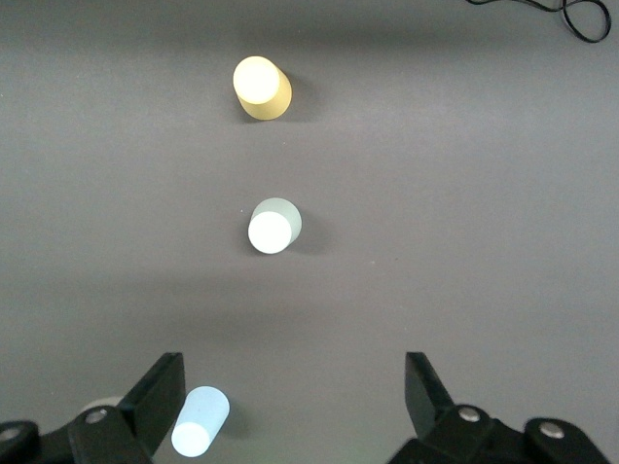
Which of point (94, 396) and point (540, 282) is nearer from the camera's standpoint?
point (540, 282)

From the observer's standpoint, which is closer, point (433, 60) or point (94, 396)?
point (433, 60)

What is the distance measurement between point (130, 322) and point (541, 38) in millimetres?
753

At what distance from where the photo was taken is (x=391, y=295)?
594 millimetres

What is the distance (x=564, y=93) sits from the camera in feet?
1.759

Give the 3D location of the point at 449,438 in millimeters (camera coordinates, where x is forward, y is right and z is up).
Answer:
(94, 35, -52)

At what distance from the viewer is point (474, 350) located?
607mm

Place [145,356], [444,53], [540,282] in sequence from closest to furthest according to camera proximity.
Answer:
1. [444,53]
2. [540,282]
3. [145,356]

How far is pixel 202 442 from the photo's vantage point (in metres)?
0.554

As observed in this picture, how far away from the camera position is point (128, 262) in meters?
0.594

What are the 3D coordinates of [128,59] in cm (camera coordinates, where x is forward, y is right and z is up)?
(54.2, -26.1, 24.9)

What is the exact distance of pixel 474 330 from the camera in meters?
0.601

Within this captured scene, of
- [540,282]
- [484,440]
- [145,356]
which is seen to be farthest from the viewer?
[145,356]

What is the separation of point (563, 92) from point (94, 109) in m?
0.684

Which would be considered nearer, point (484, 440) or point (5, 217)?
point (484, 440)

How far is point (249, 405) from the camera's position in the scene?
633 mm

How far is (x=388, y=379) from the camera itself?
619 mm

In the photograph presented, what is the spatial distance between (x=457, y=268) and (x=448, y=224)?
0.240 ft

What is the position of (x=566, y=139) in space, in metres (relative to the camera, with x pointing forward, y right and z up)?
(0.547, 0.379, 0.136)

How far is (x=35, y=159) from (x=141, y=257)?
0.215m

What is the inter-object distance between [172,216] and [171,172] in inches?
2.63

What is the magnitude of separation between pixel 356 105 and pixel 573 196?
356 millimetres

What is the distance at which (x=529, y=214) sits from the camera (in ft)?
1.859
